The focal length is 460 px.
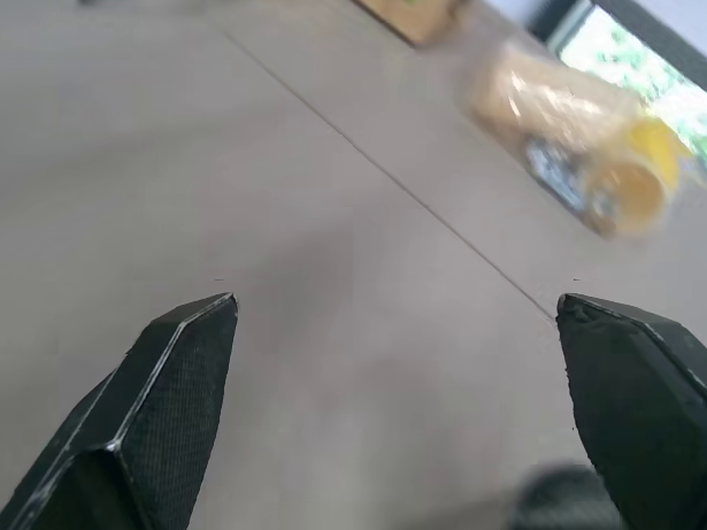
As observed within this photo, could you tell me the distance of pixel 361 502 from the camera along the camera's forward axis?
155 millimetres

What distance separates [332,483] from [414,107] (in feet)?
0.92

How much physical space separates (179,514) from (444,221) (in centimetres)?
24.0

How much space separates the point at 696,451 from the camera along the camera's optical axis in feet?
0.20

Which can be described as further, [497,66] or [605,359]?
[497,66]

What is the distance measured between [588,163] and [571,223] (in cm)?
5.2

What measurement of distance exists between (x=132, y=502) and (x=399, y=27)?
16.43 inches

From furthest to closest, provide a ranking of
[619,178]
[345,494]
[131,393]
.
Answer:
[619,178] → [345,494] → [131,393]

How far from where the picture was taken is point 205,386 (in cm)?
8.0

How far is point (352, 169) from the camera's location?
275 mm

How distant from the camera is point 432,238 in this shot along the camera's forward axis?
0.27 metres

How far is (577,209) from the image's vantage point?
357 mm

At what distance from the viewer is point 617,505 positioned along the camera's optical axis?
0.07 m

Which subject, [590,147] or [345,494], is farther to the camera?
[590,147]

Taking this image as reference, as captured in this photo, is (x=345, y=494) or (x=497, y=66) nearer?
(x=345, y=494)

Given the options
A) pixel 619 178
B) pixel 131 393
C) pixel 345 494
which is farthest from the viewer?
pixel 619 178

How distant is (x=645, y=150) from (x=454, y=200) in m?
0.17

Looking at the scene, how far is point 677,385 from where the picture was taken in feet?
0.21

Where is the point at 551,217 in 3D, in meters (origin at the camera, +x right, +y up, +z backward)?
(0.147, 0.035, -0.336)

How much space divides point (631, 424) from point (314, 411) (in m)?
0.11

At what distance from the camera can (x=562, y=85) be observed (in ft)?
1.19

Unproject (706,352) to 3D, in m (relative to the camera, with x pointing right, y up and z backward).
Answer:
(0.052, -0.013, -0.067)

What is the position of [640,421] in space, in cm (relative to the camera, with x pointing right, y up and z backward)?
(4.4, -2.4, -7.0)
